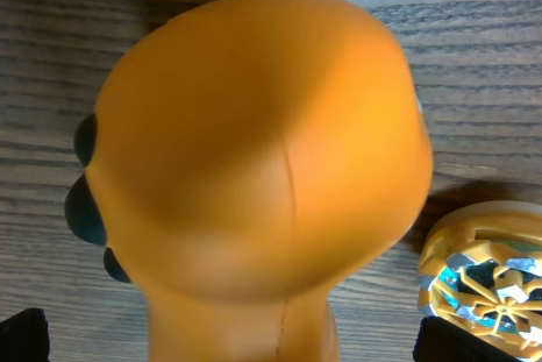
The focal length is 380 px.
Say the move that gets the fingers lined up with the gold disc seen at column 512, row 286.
Adjust 3.1 in right and 0.1 in up.
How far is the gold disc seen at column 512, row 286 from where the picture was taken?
Looks like 4.1 in.
